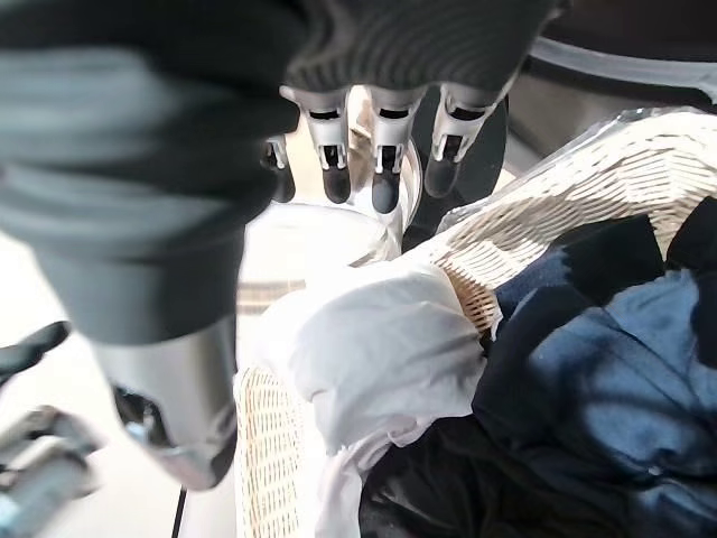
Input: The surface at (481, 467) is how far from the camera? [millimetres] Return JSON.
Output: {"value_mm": 200}
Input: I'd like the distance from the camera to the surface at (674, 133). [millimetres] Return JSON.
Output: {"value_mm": 190}
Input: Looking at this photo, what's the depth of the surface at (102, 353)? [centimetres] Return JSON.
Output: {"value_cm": 6.3}
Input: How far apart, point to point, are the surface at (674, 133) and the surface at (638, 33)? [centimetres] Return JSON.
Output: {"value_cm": 11.9}
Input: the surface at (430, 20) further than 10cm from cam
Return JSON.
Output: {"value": false}
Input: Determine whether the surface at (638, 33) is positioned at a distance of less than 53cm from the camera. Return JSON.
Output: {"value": true}
